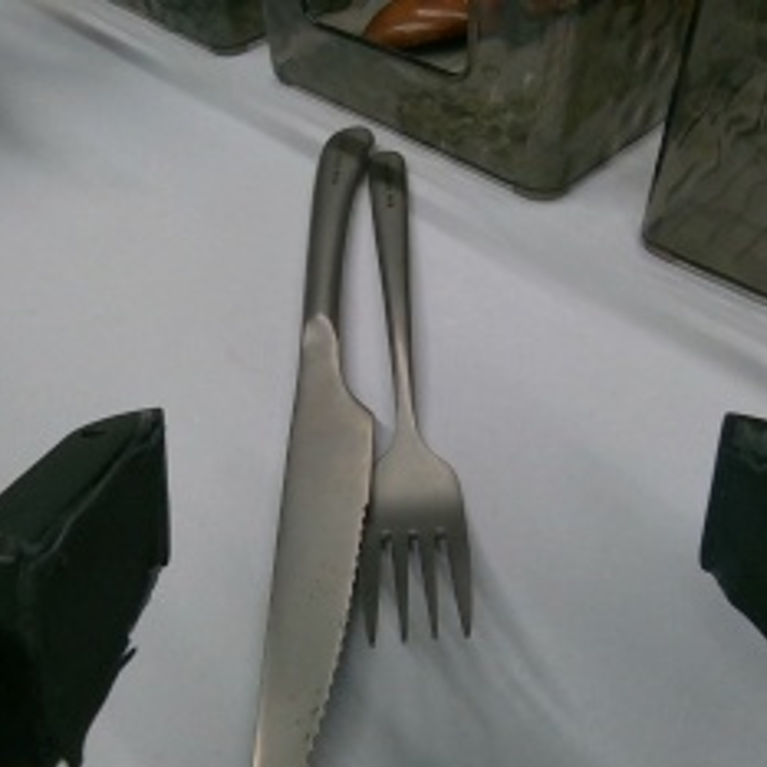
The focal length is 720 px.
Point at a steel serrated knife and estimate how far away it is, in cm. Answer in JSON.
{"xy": [334, 423], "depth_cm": 17.4}
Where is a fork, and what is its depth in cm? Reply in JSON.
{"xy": [416, 518], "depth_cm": 15.5}
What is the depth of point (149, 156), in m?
0.275
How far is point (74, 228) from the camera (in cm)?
24.7
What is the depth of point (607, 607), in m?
0.142
